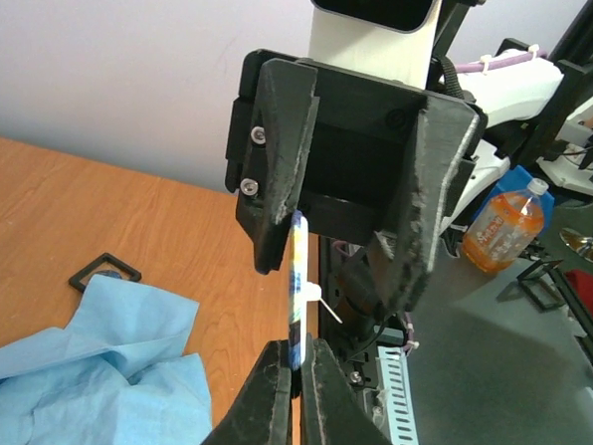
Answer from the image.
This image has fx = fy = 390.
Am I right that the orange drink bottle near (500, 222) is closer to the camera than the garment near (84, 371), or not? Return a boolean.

False

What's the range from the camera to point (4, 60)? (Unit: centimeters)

Around 68.1 cm.

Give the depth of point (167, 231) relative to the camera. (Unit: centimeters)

Around 65.9 cm.

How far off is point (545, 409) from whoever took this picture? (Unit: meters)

Around 0.593 m.

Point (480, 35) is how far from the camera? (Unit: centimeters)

Around 64.1 cm.

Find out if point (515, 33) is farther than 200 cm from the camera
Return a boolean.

False

